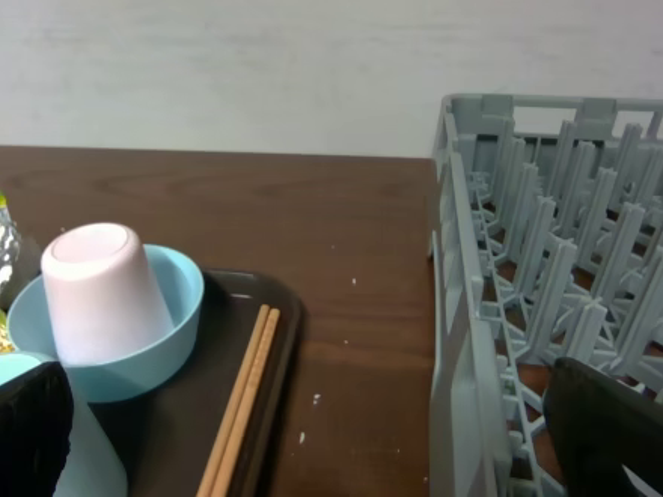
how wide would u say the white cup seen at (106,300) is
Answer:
about 0.061m
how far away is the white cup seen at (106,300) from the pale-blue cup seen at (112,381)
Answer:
about 0.048m
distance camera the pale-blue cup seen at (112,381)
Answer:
about 0.281m
